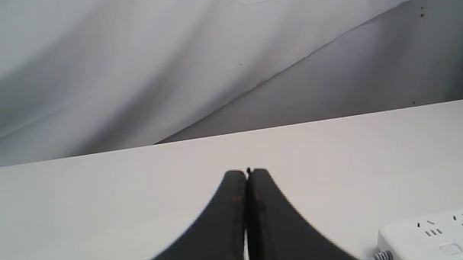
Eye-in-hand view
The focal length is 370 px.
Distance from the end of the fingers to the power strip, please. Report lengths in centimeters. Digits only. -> 31.3
